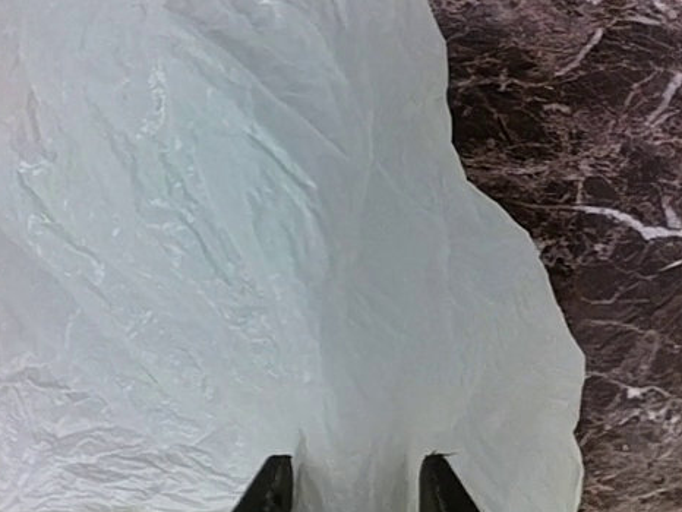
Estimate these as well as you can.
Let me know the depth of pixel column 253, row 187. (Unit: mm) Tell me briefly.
In this image, the depth of pixel column 253, row 187 is roughly 194 millimetres.
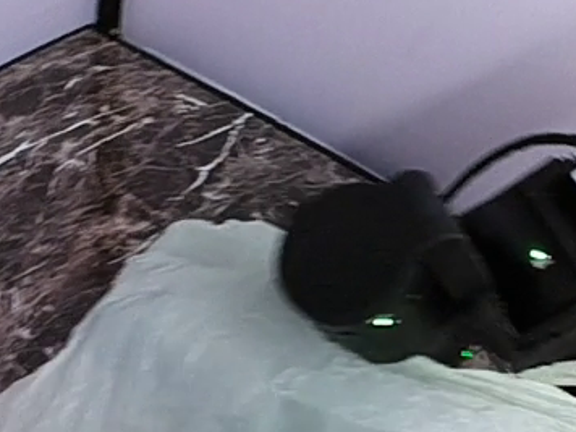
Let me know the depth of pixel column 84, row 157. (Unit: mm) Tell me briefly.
In this image, the depth of pixel column 84, row 157 is roughly 568 millimetres.
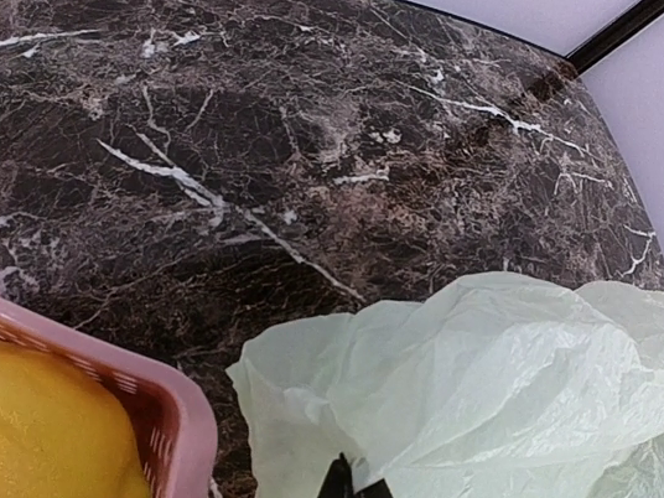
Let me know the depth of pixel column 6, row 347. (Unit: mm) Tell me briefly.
In this image, the depth of pixel column 6, row 347 is roughly 91 millimetres.
